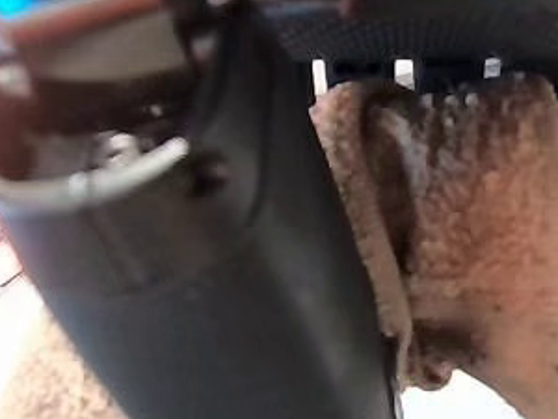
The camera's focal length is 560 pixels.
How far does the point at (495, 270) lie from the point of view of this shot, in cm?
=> 8.6 cm
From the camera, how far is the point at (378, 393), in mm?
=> 89 mm
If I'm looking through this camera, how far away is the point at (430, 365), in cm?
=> 9.7 cm
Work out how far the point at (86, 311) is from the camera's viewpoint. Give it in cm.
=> 7.6 cm
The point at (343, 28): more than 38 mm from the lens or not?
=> Yep
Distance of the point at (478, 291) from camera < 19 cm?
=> Yep
